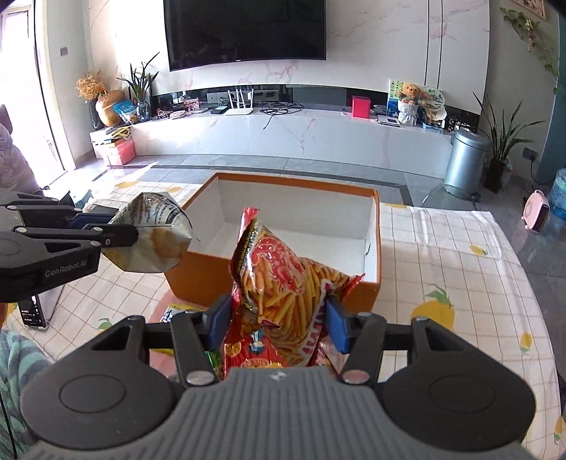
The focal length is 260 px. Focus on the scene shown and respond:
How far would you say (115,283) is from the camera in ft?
1.439

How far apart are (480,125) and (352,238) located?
1926mm

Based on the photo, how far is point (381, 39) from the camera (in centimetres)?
131.8

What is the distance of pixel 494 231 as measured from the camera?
1.739 ft

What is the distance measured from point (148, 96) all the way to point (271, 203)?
6.829ft

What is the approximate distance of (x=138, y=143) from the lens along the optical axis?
6.568ft

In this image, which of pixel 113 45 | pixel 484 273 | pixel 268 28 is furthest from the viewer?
pixel 113 45

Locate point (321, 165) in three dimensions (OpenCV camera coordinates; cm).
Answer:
(26.7, -50.4, 174.2)

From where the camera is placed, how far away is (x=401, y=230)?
1.776 ft

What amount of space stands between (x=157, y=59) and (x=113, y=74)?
571 millimetres

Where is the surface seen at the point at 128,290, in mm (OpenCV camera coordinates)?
(-291, 98, 427)

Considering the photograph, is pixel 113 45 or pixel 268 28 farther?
pixel 113 45

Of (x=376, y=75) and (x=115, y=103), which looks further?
(x=115, y=103)

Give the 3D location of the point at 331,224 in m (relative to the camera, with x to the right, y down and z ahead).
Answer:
(0.095, -0.028, 0.512)

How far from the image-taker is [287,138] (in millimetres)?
1760

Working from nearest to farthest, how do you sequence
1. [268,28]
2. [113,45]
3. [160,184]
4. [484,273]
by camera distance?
[484,273]
[160,184]
[268,28]
[113,45]

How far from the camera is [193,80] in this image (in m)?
1.797

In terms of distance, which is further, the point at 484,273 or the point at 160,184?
the point at 160,184

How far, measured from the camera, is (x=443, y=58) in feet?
4.133

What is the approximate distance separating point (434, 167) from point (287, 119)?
110.2 centimetres

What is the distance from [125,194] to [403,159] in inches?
66.17

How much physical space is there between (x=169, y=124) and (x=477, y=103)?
2.436 meters

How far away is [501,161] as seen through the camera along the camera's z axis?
4.645 feet
